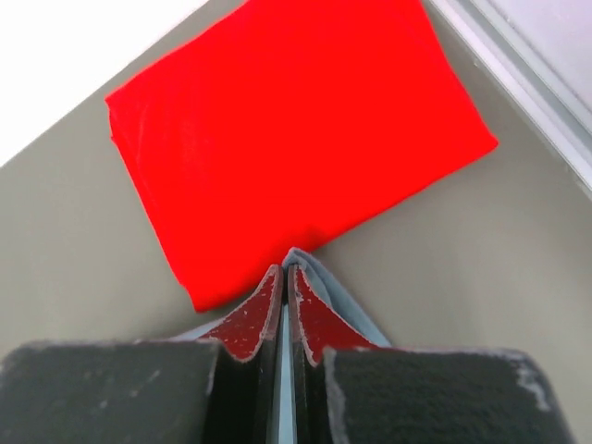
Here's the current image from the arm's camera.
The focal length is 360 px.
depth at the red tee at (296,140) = 0.27 m.
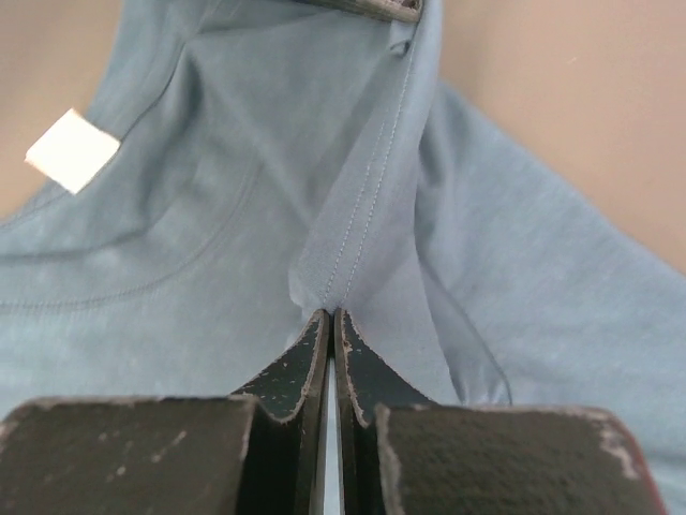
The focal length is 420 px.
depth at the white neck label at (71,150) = 0.18 m.
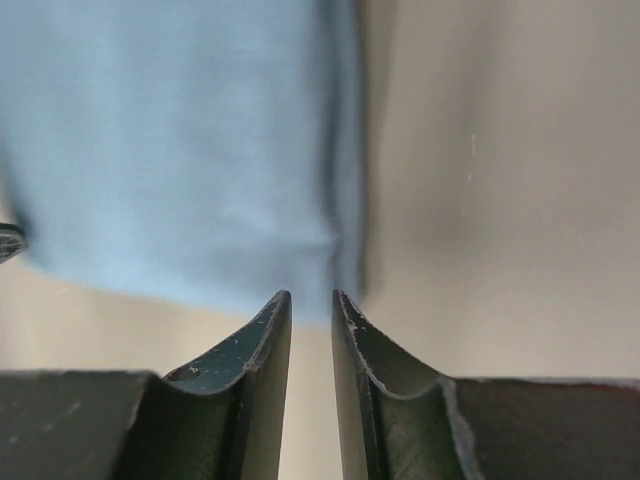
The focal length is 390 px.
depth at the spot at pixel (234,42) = 0.17 m.
